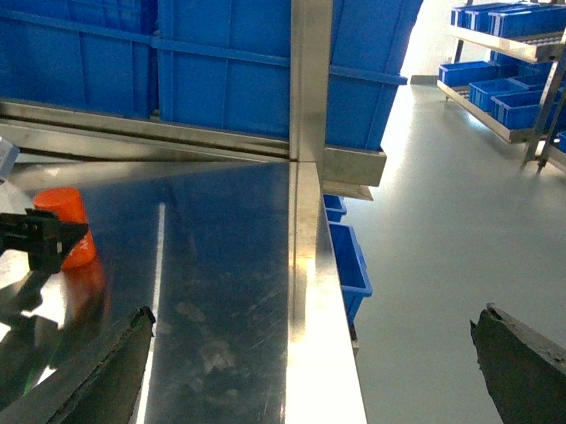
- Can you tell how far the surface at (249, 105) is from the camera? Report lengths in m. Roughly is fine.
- It's 0.80m away.
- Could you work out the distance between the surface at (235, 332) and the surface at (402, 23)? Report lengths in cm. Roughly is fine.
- About 61cm.
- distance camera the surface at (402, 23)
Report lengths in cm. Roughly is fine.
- Roughly 72cm from the viewpoint.
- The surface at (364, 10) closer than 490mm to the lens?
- No.
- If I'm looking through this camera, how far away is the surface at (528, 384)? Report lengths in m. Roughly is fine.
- The surface at (528, 384) sits about 0.08m away.
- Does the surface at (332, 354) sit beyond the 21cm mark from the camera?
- Yes.
